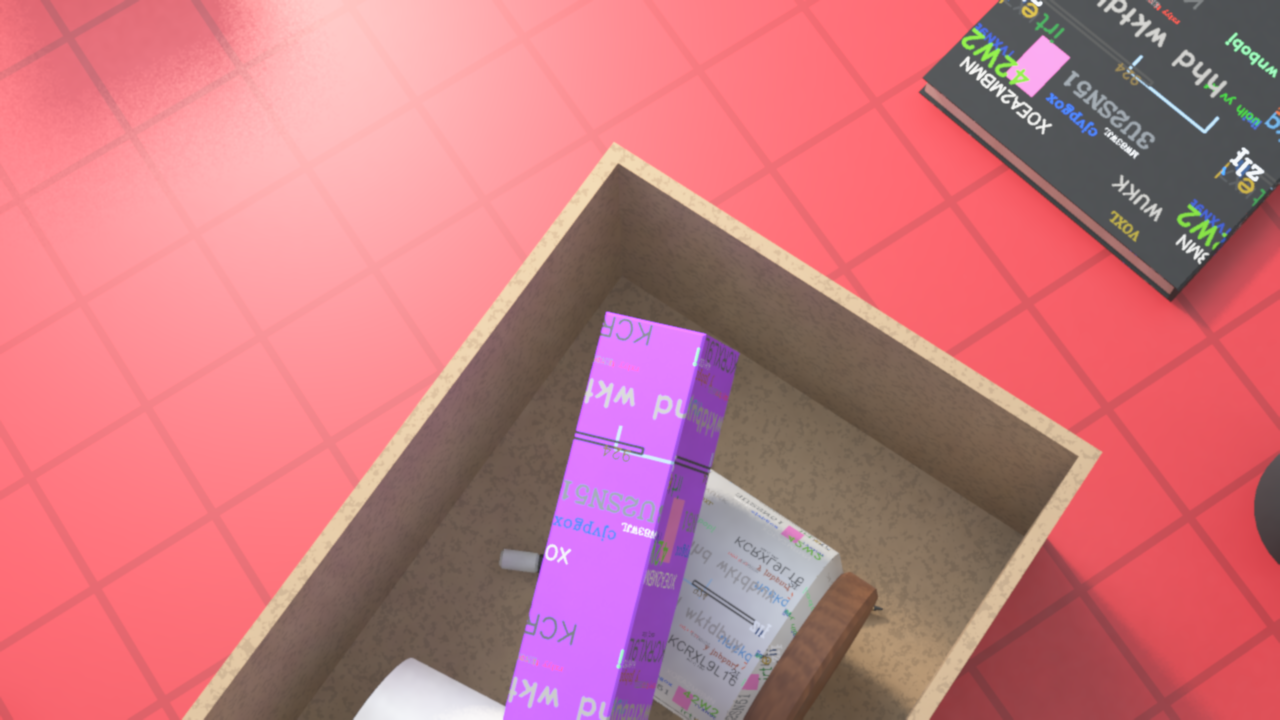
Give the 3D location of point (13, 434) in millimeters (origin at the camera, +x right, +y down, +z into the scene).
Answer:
(-246, 29, 891)

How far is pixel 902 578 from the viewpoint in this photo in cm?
86.9

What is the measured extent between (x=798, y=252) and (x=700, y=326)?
5.2cm

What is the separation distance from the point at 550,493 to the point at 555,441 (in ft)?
0.069

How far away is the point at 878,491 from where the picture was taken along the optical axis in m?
0.879

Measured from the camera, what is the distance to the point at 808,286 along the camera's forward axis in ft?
2.571

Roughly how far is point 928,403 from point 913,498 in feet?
0.256

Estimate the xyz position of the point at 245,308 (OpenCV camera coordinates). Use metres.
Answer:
(-0.158, -0.021, 0.907)

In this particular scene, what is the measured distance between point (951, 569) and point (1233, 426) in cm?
12.7

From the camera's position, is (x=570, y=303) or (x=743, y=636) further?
(x=570, y=303)

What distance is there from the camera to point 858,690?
0.856 meters

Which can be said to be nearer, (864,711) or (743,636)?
(743,636)

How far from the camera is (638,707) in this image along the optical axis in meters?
0.747

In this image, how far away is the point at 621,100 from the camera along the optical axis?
0.933 metres

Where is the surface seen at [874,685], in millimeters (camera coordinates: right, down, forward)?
(89, 123, 856)

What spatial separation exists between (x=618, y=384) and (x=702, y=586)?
0.088m

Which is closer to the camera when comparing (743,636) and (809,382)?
(743,636)

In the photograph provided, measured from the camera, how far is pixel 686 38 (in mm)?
942

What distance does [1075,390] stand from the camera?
35.23 inches

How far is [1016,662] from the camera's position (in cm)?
86.2

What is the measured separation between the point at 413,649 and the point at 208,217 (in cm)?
19.8
